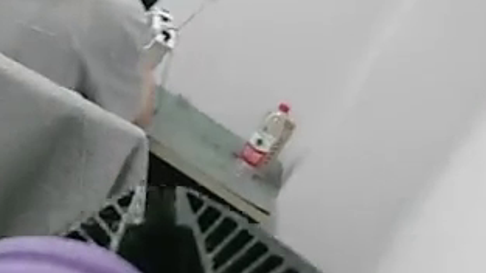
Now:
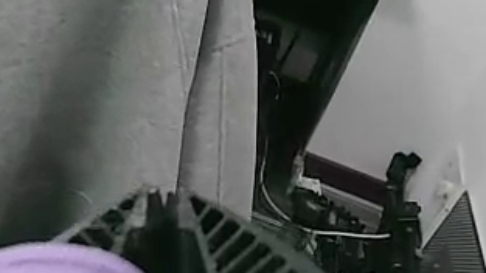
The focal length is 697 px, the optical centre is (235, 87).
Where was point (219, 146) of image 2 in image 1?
out of view
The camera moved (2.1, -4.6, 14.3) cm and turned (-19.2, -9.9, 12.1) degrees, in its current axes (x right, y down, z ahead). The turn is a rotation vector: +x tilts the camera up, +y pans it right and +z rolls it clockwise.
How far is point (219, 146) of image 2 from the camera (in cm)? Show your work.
Match in image 1: out of view, so can't triangulate
Depth: about 66.8 cm
